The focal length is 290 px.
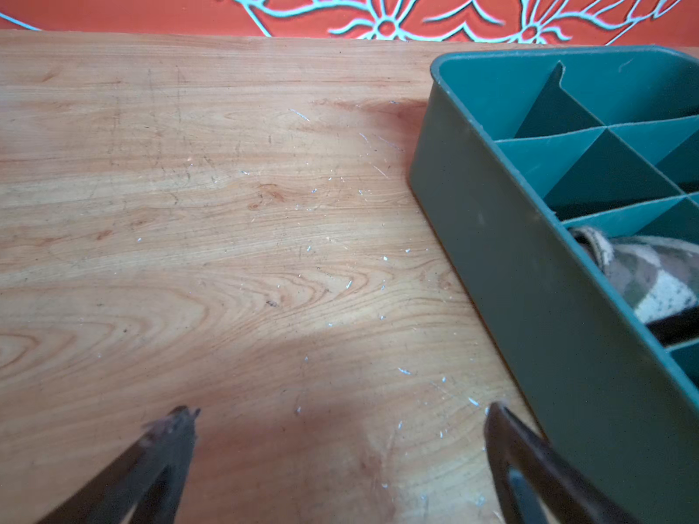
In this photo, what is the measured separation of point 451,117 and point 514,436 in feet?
0.53

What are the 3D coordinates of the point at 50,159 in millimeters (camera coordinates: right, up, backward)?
(-227, 73, -209)

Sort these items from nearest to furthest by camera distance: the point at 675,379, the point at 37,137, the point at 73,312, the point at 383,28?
the point at 675,379
the point at 73,312
the point at 37,137
the point at 383,28

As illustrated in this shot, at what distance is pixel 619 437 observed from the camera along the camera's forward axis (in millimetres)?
131

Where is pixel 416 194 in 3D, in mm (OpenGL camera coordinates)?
(53, 51, -238)

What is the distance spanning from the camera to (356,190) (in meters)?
0.24

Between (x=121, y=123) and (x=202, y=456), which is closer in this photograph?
(x=202, y=456)

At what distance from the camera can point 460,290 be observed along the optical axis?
0.20 meters

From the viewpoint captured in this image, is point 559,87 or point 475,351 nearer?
point 475,351

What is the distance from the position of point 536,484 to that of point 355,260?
14.4 centimetres

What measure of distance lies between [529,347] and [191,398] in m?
0.18

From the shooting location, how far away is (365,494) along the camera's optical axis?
5.49 inches

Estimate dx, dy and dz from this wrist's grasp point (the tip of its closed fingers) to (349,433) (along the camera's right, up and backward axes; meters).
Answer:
(0.005, -0.033, -0.055)

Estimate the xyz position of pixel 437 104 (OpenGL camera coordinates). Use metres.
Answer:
(0.056, 0.096, -0.191)

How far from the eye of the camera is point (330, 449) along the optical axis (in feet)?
0.48

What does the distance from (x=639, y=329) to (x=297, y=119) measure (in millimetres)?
269

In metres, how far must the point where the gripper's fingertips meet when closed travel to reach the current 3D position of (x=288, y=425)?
0.07

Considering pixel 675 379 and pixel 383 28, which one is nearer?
pixel 675 379

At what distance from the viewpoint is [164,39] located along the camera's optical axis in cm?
31.4

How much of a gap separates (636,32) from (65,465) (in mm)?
827

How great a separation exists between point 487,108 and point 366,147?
102 mm

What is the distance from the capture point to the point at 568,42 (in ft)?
1.57

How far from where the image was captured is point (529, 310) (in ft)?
0.51

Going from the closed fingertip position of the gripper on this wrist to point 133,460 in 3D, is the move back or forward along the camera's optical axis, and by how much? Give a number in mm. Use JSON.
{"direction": "back", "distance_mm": 28}

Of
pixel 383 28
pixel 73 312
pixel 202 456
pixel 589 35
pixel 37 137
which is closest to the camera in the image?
pixel 202 456

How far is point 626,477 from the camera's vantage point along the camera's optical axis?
132mm

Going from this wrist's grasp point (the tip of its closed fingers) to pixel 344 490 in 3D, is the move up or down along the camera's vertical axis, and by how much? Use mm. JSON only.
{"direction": "down", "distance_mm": 51}
